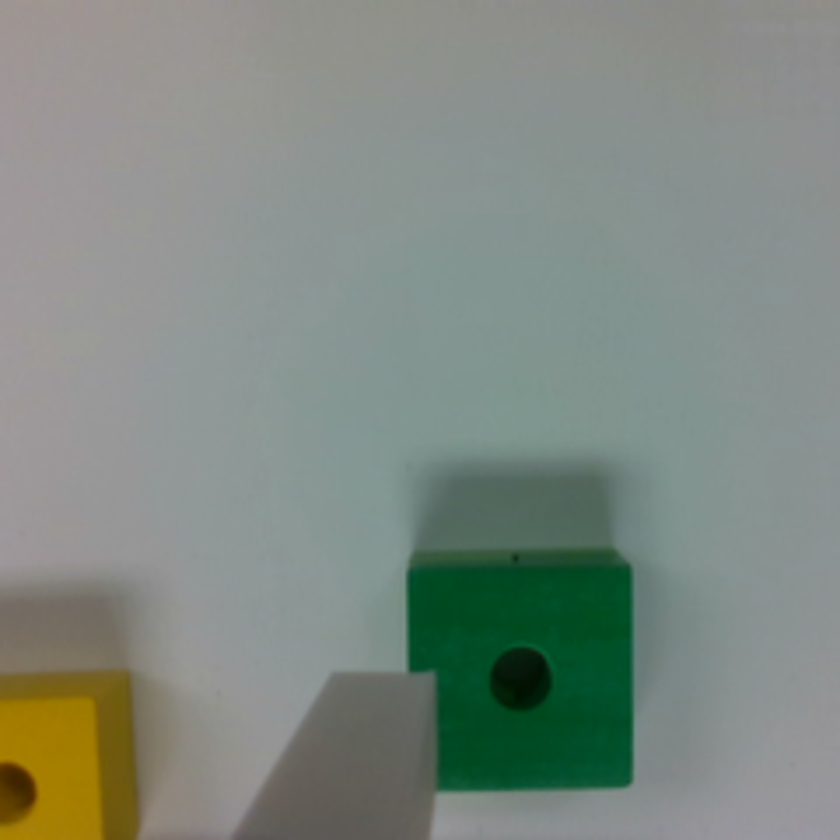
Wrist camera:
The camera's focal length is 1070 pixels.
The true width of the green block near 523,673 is 5.5 cm.
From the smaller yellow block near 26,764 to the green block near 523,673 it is 12.7 cm.
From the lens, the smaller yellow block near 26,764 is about 27.2 cm away.
